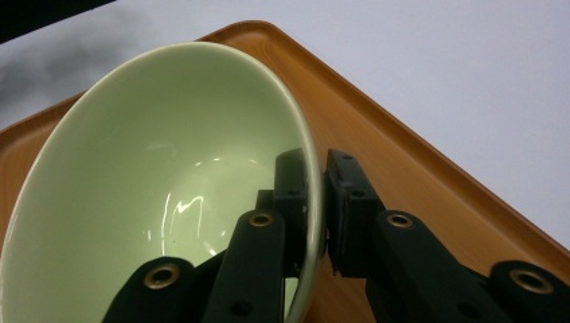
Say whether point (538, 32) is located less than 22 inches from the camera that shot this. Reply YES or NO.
YES
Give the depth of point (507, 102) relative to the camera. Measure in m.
Approx. 0.200 metres
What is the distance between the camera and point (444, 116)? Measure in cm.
Approx. 20.0 centimetres
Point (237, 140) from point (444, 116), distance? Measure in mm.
Approx. 149 millimetres
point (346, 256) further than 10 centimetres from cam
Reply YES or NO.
NO
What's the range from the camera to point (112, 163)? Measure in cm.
Approx. 11.9 centimetres
